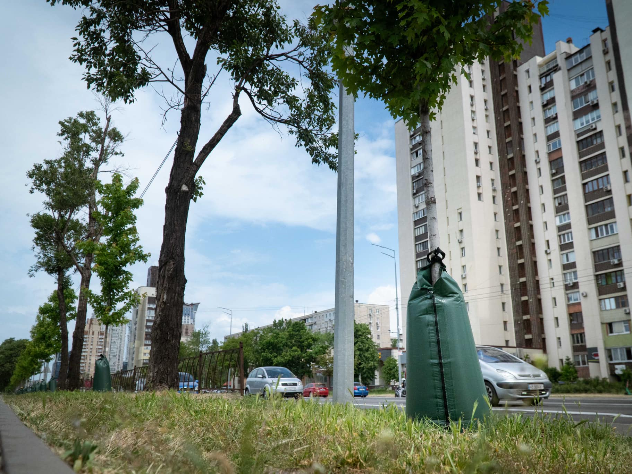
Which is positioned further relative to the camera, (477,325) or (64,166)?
(477,325)

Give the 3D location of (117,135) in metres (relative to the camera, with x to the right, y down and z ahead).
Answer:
(-10.15, -5.21, 24.36)

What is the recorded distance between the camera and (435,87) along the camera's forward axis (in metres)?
4.39

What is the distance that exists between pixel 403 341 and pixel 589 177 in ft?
109

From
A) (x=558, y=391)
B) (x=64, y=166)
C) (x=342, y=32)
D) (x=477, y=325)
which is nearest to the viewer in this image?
(x=342, y=32)

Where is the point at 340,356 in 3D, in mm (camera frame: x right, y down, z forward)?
(317, 1502, 5928)

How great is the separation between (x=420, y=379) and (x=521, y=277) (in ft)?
162

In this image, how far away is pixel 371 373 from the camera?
206 ft

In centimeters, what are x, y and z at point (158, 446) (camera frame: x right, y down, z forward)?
(-84, 112, 253)

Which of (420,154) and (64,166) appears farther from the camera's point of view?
(420,154)

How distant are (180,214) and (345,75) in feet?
17.8

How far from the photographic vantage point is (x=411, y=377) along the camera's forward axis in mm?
3871

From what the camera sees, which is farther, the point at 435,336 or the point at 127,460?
the point at 435,336

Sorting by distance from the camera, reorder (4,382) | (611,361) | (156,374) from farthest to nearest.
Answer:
1. (4,382)
2. (611,361)
3. (156,374)

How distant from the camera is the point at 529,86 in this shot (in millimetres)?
50825

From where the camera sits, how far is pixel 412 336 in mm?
3894

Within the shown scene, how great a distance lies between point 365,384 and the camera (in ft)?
210

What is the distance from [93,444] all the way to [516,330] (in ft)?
168

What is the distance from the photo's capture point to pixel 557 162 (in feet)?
153

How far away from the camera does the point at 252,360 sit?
63.0 metres

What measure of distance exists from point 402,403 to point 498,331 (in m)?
37.9

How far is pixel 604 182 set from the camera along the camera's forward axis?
41.5 m

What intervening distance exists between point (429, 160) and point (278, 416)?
9.34 ft
